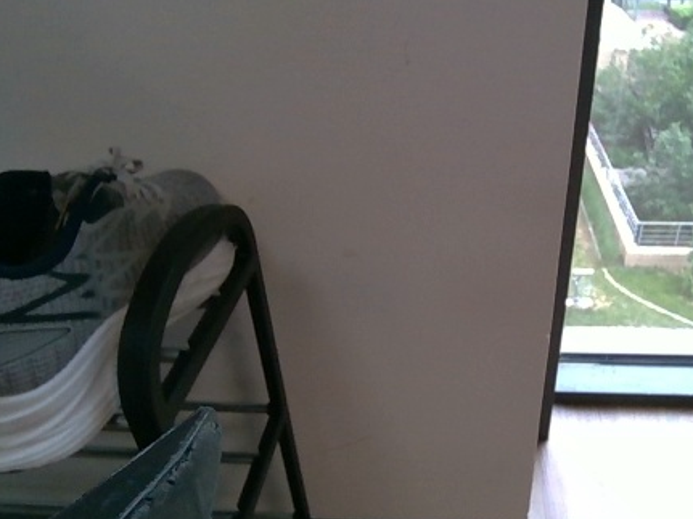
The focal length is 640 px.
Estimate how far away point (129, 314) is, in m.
0.32
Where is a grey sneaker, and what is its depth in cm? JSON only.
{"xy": [24, 298], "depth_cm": 29.8}
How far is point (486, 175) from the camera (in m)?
0.50
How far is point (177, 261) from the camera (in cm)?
34.7
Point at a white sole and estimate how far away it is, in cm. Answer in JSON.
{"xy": [28, 429], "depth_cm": 30.3}
